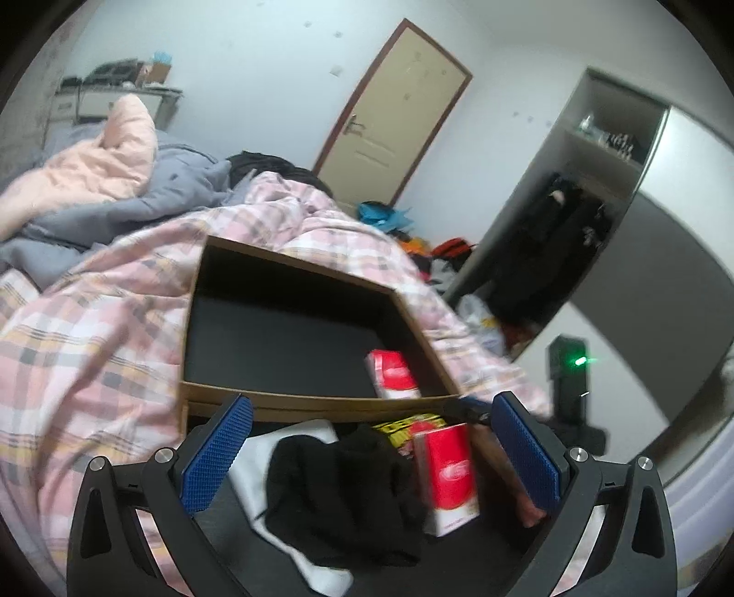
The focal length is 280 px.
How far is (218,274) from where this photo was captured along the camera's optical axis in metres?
0.328

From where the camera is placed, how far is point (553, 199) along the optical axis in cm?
102.6

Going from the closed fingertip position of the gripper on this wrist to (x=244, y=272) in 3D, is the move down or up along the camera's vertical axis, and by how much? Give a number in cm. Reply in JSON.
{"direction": "up", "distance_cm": 8.6}

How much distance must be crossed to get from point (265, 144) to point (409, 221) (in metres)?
1.351

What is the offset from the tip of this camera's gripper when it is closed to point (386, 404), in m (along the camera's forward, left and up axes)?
(0.113, -0.015, -0.048)

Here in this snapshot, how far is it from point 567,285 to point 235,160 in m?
1.490

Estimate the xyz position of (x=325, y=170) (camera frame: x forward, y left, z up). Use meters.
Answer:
(2.031, 0.358, 1.125)

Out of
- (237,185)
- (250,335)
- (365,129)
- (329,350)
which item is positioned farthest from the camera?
(365,129)

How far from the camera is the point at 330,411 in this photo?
0.222 metres

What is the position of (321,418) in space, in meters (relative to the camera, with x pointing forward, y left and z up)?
(0.227, 0.042, -0.091)

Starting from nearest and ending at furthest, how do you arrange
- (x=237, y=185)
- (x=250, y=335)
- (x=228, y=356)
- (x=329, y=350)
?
(x=228, y=356) < (x=250, y=335) < (x=329, y=350) < (x=237, y=185)

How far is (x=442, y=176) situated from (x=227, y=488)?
239.1cm

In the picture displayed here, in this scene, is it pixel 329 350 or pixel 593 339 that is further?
pixel 593 339

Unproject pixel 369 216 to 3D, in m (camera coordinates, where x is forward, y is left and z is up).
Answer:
(2.112, 0.011, 0.742)

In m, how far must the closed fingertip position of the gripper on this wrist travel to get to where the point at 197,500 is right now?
0.091

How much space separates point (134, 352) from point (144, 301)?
6.3 cm

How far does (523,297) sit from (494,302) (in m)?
0.192

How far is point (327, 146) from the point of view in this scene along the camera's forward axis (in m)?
1.899

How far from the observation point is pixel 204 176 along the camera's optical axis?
1.497 ft

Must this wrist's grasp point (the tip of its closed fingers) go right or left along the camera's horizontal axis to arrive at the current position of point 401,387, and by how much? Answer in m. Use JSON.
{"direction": "right", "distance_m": 0.042}

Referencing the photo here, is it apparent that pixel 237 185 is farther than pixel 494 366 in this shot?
Yes

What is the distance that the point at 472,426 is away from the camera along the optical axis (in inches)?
8.95

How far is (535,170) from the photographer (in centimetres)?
105.3

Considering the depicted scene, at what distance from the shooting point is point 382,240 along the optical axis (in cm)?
53.9

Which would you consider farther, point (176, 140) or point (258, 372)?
point (176, 140)

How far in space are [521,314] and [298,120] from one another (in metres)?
1.951

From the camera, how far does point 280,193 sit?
489 millimetres
